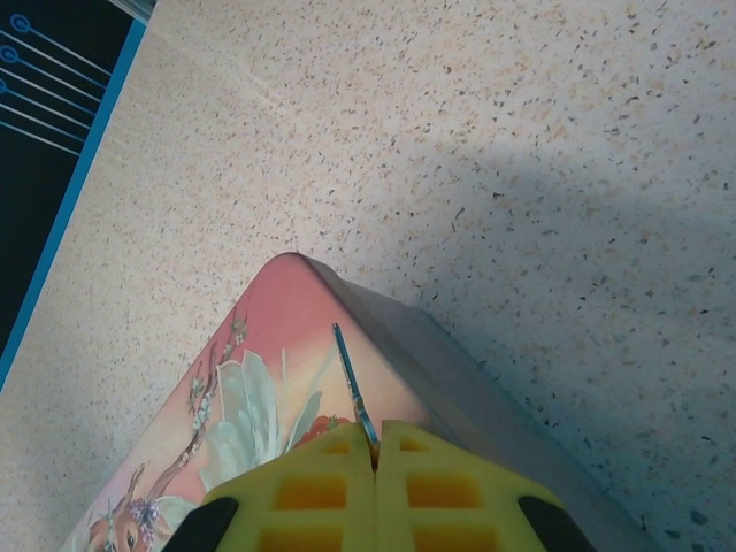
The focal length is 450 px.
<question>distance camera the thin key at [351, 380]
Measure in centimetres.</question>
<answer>11.7 centimetres</answer>
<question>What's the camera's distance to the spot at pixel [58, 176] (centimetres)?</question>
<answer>56.4 centimetres</answer>
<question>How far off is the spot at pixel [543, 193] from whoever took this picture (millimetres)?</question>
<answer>188 millimetres</answer>
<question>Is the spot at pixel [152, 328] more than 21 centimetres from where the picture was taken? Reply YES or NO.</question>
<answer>YES</answer>
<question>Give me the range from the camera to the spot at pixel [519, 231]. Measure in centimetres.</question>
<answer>19.0 centimetres</answer>
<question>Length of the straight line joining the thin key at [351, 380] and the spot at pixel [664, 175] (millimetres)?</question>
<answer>137 millimetres</answer>
